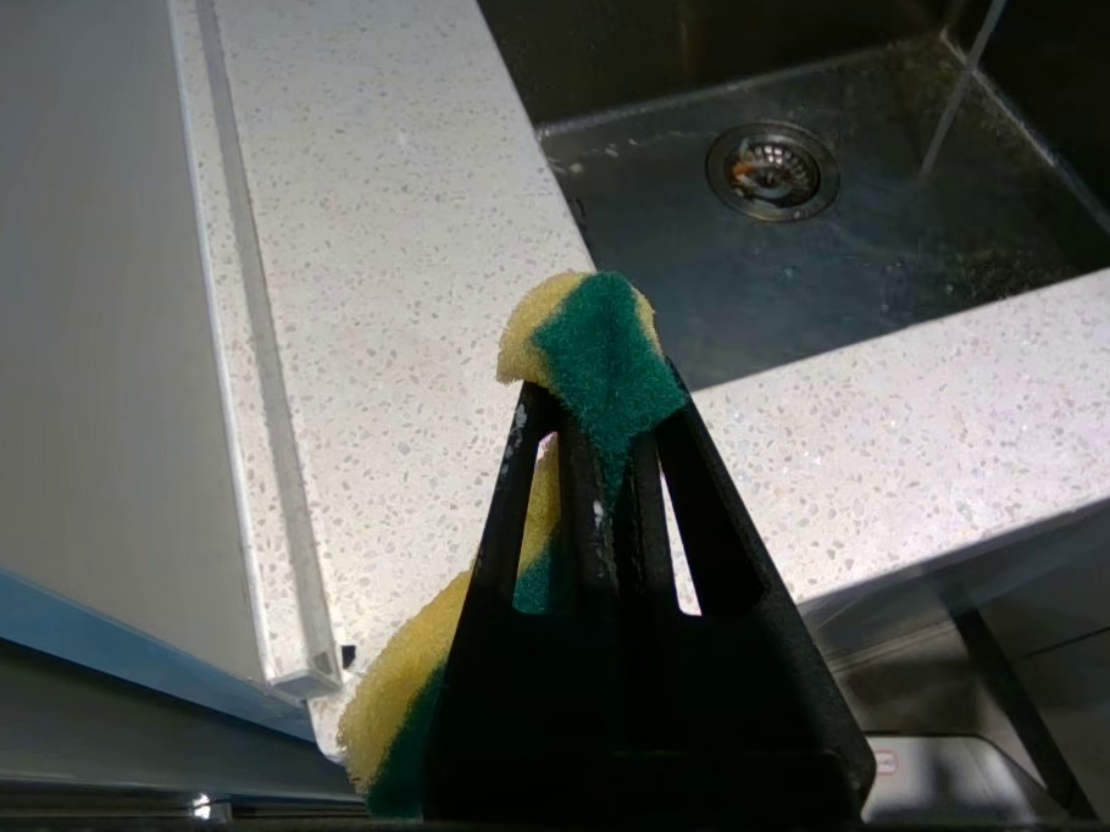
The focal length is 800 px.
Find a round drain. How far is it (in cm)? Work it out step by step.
Pixel: (769, 159)
Edge pixels: (706, 172), (838, 172)
Apparent size = 838 − 706 = 132 px
True size ≈ 11.5 cm
Depth = focal length × true size / apparent size = 800 × 11.5 / 132 = 69.7 cm
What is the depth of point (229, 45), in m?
0.472
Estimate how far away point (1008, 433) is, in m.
0.324
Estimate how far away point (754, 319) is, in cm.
60.6
